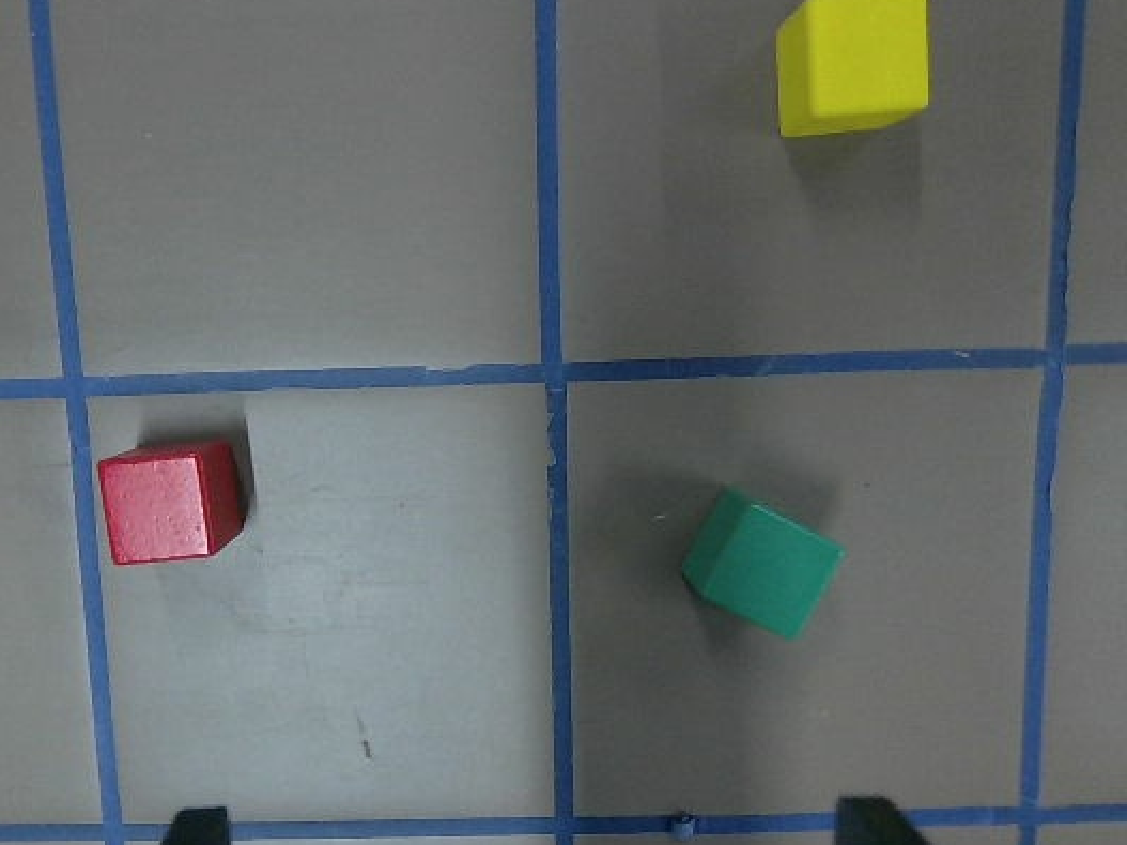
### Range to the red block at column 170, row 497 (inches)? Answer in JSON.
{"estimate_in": 17}

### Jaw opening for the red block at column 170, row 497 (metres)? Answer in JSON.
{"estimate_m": 0.06}

